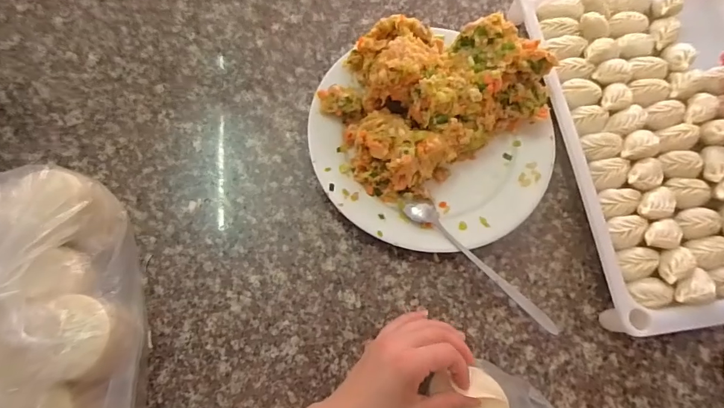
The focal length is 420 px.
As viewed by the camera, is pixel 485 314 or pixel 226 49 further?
pixel 226 49

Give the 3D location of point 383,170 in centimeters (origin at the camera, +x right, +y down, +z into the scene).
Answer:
(1.9, -3.1, 41.8)

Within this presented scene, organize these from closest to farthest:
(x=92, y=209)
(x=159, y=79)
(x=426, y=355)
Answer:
(x=426, y=355), (x=92, y=209), (x=159, y=79)

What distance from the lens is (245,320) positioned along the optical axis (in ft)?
1.315

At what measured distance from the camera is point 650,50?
1.609 feet

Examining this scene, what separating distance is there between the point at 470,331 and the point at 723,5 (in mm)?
479

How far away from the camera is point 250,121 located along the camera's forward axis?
1.522ft

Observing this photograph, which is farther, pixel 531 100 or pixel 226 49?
pixel 226 49

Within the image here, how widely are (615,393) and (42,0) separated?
2.498 feet

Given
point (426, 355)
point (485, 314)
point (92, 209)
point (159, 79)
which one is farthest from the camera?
point (159, 79)

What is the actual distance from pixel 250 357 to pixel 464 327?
0.208 meters

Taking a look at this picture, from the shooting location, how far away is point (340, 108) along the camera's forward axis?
0.441 metres

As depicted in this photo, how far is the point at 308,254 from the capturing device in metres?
0.426

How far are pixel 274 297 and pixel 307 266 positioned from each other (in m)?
0.044

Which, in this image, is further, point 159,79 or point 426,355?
point 159,79

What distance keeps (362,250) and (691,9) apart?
499 mm

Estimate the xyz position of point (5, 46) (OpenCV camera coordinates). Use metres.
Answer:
(-0.417, -0.183, 0.471)

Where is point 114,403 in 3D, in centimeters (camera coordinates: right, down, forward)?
(-19.8, 15.9, 31.6)

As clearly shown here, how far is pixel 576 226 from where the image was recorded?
45.7 cm

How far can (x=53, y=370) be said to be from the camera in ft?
0.974

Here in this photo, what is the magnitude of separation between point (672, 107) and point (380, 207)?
0.310 meters

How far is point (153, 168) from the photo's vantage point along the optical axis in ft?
1.446

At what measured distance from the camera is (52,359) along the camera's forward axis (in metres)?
0.297
